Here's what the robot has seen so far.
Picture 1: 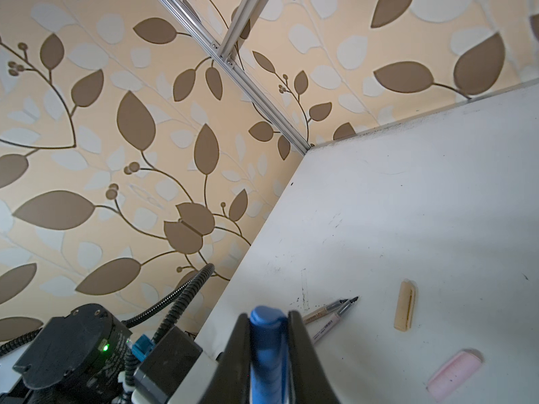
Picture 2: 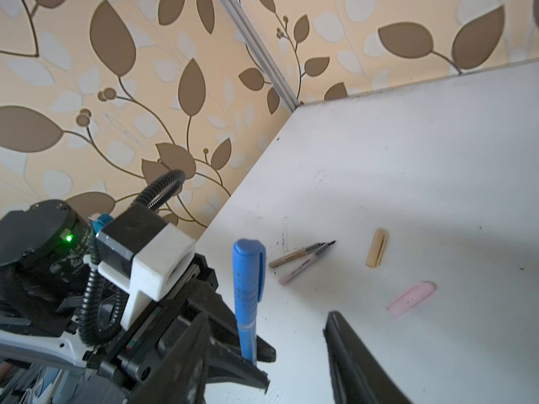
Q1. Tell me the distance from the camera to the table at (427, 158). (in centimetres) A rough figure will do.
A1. It's 38cm away.

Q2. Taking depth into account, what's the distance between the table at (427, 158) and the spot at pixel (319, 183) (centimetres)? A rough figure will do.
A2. 20cm or so.

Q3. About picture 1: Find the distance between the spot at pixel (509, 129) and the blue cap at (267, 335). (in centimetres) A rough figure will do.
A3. It's about 45cm.

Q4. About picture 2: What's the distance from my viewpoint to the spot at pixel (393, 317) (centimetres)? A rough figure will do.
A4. Estimated at 28cm.

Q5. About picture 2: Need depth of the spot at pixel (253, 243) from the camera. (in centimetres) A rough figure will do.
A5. Approximately 10cm.

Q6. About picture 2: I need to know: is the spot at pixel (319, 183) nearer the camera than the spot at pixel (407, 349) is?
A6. Nope

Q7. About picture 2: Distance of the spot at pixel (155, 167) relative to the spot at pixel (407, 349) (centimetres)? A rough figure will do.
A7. Just about 69cm.

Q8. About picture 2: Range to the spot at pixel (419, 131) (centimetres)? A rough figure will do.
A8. Looks like 41cm.

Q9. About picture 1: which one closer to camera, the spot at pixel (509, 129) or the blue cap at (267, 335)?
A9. Closer: the blue cap at (267, 335)

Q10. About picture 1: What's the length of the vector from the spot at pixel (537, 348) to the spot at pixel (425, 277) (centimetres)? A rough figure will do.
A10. About 11cm, straight-line.

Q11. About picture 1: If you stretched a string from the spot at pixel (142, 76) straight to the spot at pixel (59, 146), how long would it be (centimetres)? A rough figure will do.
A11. That's roughly 28cm.

